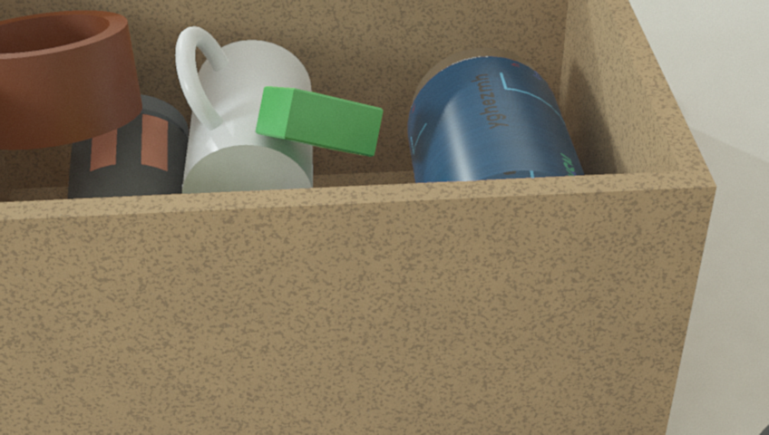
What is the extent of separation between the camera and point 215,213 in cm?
46.8

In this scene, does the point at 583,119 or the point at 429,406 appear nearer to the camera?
the point at 429,406

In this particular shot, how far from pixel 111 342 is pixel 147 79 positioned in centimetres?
24.9

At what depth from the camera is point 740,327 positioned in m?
0.653

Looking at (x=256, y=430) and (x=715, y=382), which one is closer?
(x=256, y=430)

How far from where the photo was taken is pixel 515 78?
624 millimetres

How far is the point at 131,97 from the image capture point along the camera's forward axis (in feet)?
2.031

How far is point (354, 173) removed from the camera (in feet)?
2.517

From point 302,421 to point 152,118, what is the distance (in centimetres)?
20.8

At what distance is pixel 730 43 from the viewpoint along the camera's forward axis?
35.48 inches

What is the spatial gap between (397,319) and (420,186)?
6.7 centimetres

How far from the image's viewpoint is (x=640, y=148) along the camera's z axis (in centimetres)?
54.6

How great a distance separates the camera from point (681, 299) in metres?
0.513

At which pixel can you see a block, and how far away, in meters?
(318,120), 0.572 meters

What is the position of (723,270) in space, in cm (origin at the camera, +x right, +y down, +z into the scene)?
(20.2, 3.2, 69.2)

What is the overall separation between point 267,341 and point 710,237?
327 millimetres

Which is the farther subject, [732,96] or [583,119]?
[732,96]

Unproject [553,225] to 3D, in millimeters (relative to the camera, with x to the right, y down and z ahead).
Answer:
(70, 3, 482)
